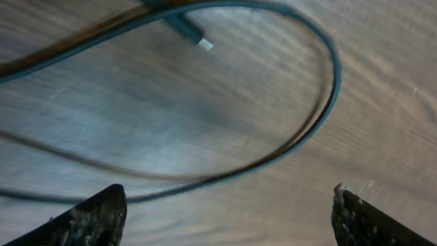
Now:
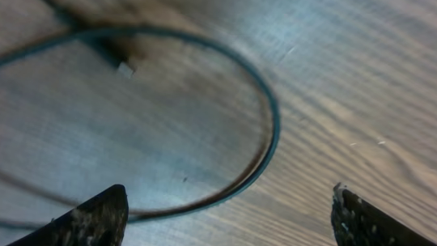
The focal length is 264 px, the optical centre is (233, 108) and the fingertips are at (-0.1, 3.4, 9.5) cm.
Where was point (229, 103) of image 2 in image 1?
[290, 66]
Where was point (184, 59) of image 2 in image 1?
[252, 27]
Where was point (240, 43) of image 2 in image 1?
[305, 8]
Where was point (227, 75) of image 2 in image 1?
[291, 39]
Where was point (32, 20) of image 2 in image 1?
out of view
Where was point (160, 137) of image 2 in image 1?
[227, 106]
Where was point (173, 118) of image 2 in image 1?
[239, 86]
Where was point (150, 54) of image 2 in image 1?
[222, 26]
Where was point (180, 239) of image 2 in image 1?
[240, 194]
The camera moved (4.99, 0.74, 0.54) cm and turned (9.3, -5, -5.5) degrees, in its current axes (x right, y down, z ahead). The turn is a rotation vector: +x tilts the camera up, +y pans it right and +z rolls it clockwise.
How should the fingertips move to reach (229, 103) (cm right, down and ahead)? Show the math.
Match in image 1: (290, 66)
Lens distortion: small
Corrected for the turn = (290, 66) rotated by (-9.3, 5, 5.5) degrees = (316, 116)
Shift in x = 316 − 229 = 87 px
Pixels from centre = 316 − 233 = 83 px
Depth = (focal length × move right − pixels from centre × move ahead) ÷ shift = (264 × 4.99 − 83 × 0.54) ÷ 87 = (1317.36 − 44.82) ÷ 87 = 1272.54 ÷ 87 = 14.6 cm
Right of the camera = (x − centre x) × depth ÷ focal length = (229 − 233) × 14.6 ÷ 264 = -0.2 cm
Down from the camera = (y − centre y) × depth ÷ focal length = (103 − 108) × 14.6 ÷ 264 = -0.3 cm
Offset = (right, down, depth) − fingertips = (-0.2, -0.3, 14.6) − (-0.1, 3.4, 9.5) = (-0.1, -3.7, 5.1) cm
Between the fingers? no
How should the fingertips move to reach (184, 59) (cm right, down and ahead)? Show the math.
Match in image 1: (252, 27)
Lens distortion: small
Corrected for the turn = (252, 27) rotated by (-9.3, 5, 5.5) degrees = (280, 75)
Shift in x = 280 − 184 = 96 px
Pixels from centre = 280 − 233 = 47 px
Depth = (focal length × move right − pixels from centre × move ahead) ÷ shift = (264 × 4.99 − 47 × 0.54) ÷ 96 = (1317.36 − 25.38) ÷ 96 = 1291.98 ÷ 96 = 13.5 cm
Right of the camera = (x − centre x) × depth ÷ focal length = (184 − 233) × 13.5 ÷ 264 = -2.5 cm
Down from the camera = (y − centre y) × depth ÷ focal length = (59 − 108) × 13.5 ÷ 264 = -2.5 cm
Offset = (right, down, depth) − fingertips = (-2.5, -2.5, 13.5) − (-0.1, 3.4, 9.5) = (-2.4, -5.9, 4.0) cm
Between the fingers? no
